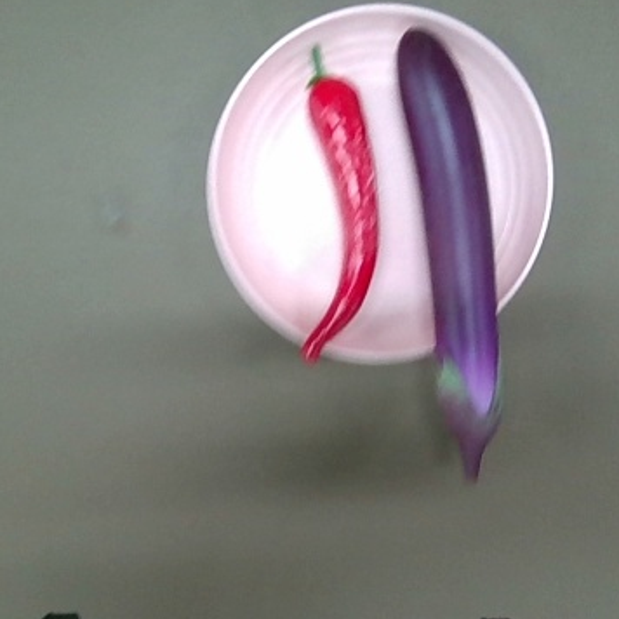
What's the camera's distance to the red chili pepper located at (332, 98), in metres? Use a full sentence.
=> The range from the camera to the red chili pepper located at (332, 98) is 0.37 m.
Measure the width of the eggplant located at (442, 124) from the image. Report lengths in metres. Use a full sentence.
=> The breadth of the eggplant located at (442, 124) is about 0.04 m.
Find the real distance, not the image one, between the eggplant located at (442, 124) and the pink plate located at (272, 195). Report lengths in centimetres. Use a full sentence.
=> Taking depth into account, the eggplant located at (442, 124) and the pink plate located at (272, 195) are 11 cm apart.
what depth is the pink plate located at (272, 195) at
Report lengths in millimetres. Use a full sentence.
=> Seen from the camera, the pink plate located at (272, 195) lies at a depth of 402 mm.
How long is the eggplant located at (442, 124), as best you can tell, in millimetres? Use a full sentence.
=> The maximum extent of the eggplant located at (442, 124) is roughly 244 mm.
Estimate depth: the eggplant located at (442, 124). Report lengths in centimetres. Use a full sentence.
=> The range from the camera to the eggplant located at (442, 124) is 36 cm.
